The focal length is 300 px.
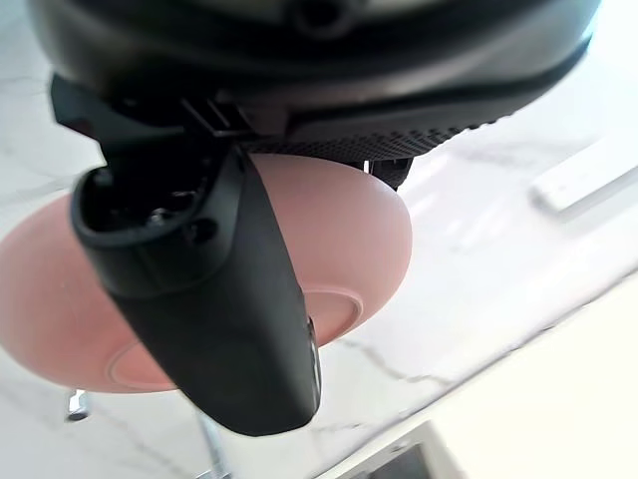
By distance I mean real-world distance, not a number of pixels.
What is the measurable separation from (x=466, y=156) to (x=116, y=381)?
0.69 metres

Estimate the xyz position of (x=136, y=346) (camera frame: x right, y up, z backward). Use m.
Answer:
(-0.068, -0.038, -0.110)

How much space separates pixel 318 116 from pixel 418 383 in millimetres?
561

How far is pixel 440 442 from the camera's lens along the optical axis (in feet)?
1.14

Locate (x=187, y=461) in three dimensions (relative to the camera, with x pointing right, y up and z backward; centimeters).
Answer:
(-24.6, -39.5, -54.4)

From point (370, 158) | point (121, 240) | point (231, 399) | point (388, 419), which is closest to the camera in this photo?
point (121, 240)

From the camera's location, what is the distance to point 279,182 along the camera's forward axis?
97mm

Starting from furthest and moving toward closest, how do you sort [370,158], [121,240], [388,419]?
[388,419], [370,158], [121,240]

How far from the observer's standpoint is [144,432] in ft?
1.88

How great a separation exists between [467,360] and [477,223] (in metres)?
0.26

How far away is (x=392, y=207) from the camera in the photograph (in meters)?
0.12

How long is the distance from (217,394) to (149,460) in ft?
2.24

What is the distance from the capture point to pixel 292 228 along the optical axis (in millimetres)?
103

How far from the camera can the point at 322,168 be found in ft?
0.33

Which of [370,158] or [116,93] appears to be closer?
[116,93]

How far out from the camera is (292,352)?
0.07 meters

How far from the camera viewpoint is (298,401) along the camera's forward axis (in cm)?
7.8

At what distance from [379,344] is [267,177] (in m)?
0.51

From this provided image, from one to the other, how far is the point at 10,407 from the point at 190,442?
1.455 ft

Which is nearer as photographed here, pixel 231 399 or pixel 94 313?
pixel 231 399

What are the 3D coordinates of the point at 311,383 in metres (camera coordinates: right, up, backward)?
(-0.003, -0.039, -0.084)

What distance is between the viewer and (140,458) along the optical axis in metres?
0.56

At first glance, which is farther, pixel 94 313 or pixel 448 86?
pixel 94 313
